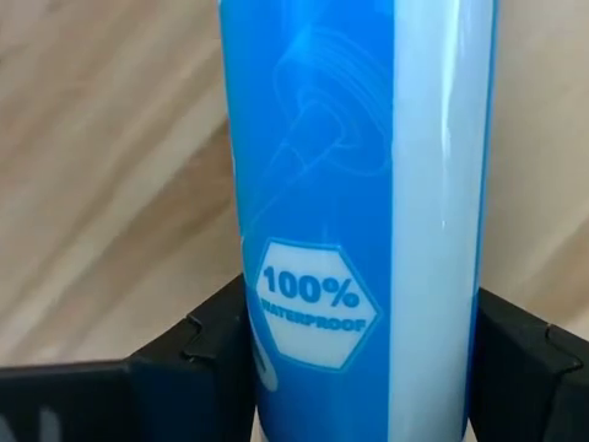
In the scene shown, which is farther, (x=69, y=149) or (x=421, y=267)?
(x=69, y=149)

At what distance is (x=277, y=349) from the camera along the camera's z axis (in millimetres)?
68

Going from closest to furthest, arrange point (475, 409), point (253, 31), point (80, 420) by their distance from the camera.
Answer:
point (80, 420) → point (253, 31) → point (475, 409)

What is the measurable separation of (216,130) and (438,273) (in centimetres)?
6.4

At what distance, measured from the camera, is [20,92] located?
97 mm

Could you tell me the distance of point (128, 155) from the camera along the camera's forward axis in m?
0.100

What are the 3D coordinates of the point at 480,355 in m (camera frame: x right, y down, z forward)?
(0.037, 0.027, 0.076)

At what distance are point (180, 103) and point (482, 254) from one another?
0.089 meters

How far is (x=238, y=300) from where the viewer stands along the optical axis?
85mm

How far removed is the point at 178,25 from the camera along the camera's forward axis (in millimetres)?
94

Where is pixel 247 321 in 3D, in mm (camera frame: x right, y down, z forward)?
(-9, 19, 77)

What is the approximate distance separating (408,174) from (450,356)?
0.033 m

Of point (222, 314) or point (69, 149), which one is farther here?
point (69, 149)

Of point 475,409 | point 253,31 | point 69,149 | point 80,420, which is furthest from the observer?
point 69,149

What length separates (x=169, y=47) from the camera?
0.312 ft

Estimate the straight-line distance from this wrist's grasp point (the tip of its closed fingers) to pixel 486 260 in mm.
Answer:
35

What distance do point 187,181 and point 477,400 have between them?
8.3cm

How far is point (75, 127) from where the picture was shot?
3.88 inches

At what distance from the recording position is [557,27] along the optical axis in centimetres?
9.5

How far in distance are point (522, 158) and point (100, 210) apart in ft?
0.362

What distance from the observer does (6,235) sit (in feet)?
0.340

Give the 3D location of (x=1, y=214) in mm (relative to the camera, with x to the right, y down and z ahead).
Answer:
(-71, -2, 103)

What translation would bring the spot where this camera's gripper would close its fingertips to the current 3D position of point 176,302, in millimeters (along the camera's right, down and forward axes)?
(-52, 2, 1)

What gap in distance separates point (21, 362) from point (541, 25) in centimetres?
16.1

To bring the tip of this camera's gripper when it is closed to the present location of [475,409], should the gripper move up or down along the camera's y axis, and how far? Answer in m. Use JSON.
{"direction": "down", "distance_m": 0.019}

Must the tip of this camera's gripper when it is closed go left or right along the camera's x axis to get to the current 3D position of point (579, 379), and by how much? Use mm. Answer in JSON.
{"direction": "right", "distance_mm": 19}

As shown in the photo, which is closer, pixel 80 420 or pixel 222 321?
pixel 80 420
